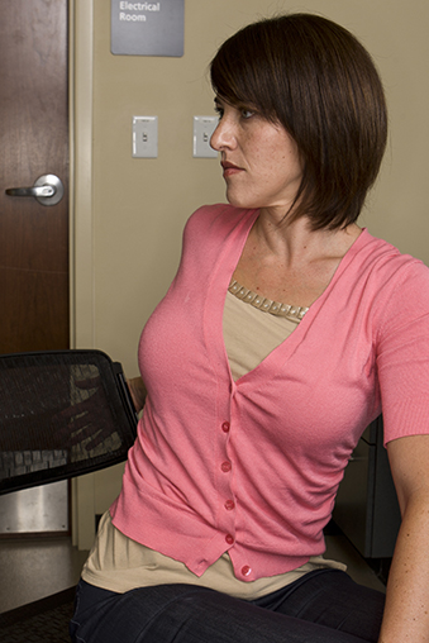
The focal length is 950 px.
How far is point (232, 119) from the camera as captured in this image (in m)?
1.42

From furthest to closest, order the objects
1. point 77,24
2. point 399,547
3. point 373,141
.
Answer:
1. point 77,24
2. point 373,141
3. point 399,547

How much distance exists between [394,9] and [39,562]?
1967 mm

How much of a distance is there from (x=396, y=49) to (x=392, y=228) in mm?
536

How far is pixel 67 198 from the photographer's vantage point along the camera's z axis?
289 centimetres

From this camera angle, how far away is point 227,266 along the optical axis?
1467 mm

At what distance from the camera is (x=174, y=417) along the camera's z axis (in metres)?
1.38

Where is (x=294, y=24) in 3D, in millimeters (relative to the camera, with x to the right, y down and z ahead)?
(115, -428, 1379)

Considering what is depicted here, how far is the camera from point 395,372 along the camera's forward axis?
123cm

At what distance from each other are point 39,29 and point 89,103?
0.27m

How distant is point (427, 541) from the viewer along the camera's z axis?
1134 millimetres

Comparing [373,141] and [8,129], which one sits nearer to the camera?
[373,141]

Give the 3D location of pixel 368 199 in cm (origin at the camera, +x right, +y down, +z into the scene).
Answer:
(48, -38, 295)

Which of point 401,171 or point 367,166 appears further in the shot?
point 401,171

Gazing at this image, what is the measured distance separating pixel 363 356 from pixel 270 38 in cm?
48

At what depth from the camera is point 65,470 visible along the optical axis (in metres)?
1.61

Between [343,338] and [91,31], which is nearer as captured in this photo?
[343,338]

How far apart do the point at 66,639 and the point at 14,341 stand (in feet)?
5.32

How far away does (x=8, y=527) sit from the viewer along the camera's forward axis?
9.81 ft

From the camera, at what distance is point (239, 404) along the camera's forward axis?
4.31 feet

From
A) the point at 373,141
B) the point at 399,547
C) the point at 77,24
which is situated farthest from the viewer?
the point at 77,24

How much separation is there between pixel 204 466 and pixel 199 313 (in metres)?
0.23

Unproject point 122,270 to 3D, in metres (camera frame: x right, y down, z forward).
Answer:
(-0.28, -0.15, 2.86)
